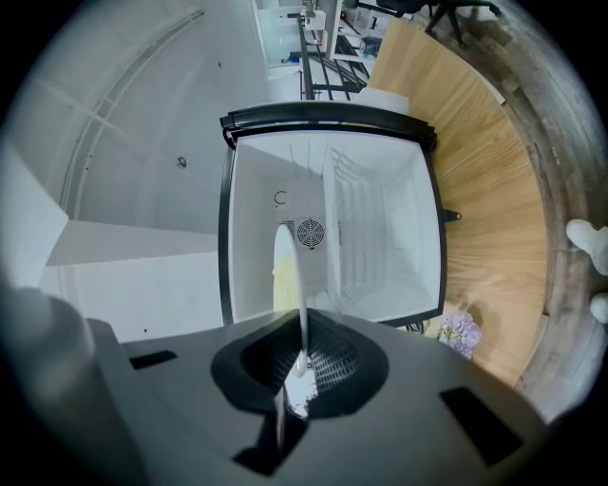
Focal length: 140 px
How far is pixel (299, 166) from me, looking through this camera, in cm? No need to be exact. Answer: 35cm.
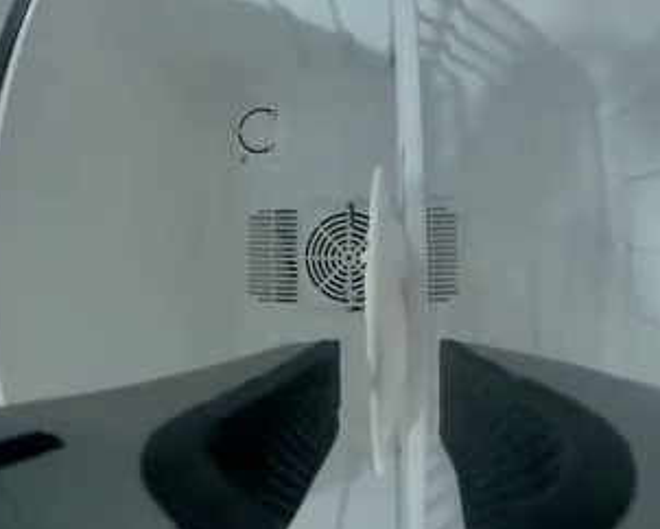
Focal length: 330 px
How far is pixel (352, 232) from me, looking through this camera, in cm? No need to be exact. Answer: 28cm.
